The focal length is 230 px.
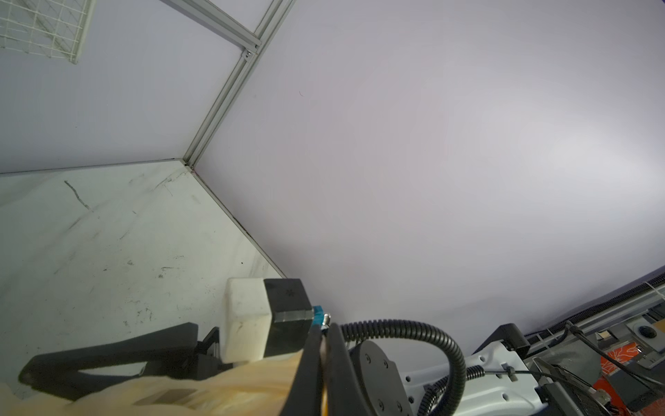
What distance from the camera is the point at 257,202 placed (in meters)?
0.74

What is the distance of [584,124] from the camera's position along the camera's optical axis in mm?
481

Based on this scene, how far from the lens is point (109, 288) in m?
0.40

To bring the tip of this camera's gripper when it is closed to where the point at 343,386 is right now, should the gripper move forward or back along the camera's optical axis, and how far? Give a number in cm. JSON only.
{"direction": "back", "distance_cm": 3.0}

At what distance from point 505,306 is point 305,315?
707mm

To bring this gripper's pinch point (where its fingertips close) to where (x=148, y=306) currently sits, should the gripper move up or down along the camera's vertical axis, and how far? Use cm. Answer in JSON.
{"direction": "down", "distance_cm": 12.0}

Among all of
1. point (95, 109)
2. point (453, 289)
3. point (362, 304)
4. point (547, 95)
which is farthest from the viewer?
point (362, 304)

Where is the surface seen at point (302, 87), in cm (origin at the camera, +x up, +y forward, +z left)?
(29.3, 62.3, 6.3)

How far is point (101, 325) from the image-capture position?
1.176 ft

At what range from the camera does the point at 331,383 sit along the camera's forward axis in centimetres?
6.5

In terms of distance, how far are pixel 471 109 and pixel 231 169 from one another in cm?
67.3

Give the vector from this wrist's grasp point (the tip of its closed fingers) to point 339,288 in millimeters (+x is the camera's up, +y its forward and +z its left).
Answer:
(-195, 641, -42)

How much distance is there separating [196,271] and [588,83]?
896 mm

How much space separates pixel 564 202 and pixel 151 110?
959 mm

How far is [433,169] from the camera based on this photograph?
0.58 metres

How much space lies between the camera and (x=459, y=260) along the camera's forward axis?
616 millimetres

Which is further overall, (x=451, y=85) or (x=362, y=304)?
(x=362, y=304)

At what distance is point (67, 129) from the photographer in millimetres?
433

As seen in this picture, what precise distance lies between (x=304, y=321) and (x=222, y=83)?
27.28 inches

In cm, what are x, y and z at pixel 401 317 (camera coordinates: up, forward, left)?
(-31.4, 70.0, -22.7)

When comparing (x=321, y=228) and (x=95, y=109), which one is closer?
(x=95, y=109)

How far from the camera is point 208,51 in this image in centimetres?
53.9

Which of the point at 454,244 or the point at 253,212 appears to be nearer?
the point at 454,244

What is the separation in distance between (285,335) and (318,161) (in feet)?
1.84

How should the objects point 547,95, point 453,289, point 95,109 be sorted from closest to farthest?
point 95,109 → point 547,95 → point 453,289

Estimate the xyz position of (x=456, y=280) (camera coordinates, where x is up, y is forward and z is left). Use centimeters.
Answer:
(-19.1, 63.1, -35.3)

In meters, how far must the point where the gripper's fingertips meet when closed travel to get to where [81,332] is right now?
0.45
